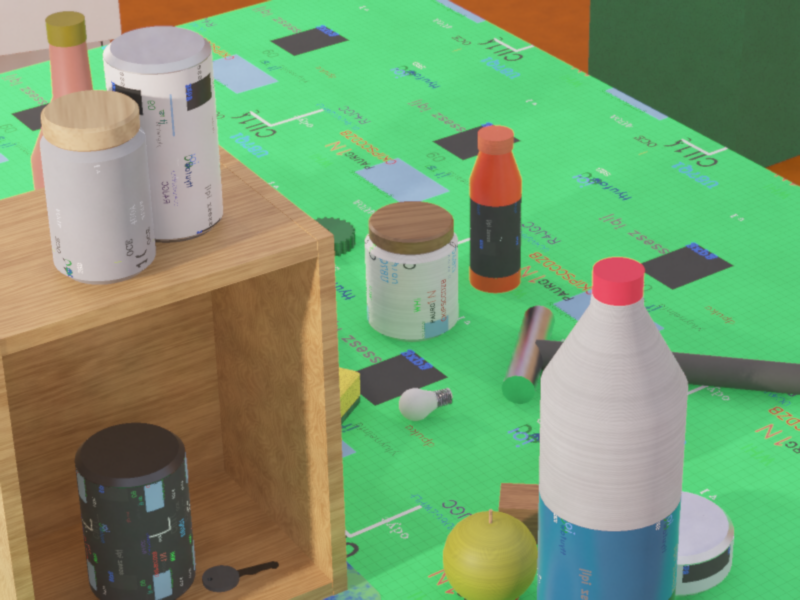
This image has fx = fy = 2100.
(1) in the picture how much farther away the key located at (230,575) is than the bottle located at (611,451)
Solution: 22 centimeters.
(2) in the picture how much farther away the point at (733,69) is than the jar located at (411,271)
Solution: 183 centimeters.
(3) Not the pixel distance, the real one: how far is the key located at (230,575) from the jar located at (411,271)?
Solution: 35 centimeters.
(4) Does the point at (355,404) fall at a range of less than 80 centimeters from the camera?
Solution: No.
